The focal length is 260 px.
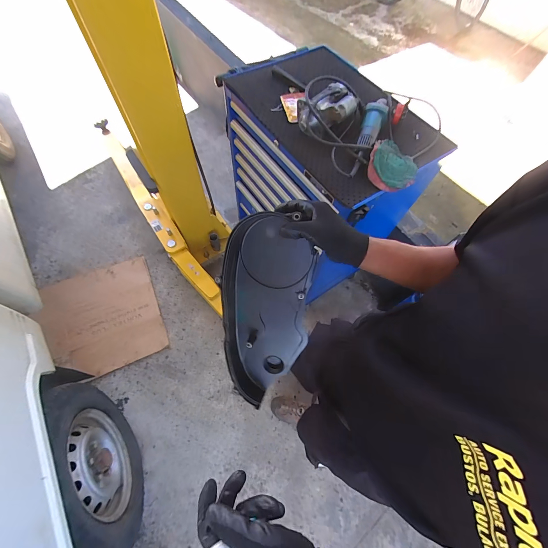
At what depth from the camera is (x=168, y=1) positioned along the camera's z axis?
1.643 m

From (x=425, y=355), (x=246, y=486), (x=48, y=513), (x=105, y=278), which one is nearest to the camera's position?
(x=425, y=355)

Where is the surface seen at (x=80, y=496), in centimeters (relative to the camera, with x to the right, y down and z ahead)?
(-59.7, 68.7, 81.2)

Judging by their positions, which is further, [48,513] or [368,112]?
[368,112]

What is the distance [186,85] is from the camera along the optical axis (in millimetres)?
2139

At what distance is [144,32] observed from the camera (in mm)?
766

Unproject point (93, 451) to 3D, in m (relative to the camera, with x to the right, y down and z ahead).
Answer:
(-0.655, 0.646, 0.956)

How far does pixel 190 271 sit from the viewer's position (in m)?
1.427

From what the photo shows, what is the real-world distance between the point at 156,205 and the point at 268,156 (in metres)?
0.856

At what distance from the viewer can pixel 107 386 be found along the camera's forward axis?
131.4 centimetres

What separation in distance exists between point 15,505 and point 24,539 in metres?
0.063

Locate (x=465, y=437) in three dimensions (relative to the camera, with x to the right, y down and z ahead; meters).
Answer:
(0.157, 0.134, 0.215)

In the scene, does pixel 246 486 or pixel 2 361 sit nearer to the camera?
pixel 2 361

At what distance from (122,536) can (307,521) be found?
2.377 feet

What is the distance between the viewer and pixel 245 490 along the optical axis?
1.173 m

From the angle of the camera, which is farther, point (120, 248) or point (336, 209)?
point (120, 248)

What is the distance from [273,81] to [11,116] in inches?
77.05

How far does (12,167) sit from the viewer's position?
1.700 meters

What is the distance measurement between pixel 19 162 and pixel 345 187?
228.3 cm

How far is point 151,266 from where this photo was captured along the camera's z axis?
1608 mm

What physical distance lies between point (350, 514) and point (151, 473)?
0.898 metres

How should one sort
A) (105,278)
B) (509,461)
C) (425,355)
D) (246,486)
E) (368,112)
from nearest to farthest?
1. (509,461)
2. (425,355)
3. (368,112)
4. (246,486)
5. (105,278)

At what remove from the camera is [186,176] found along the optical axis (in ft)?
4.207
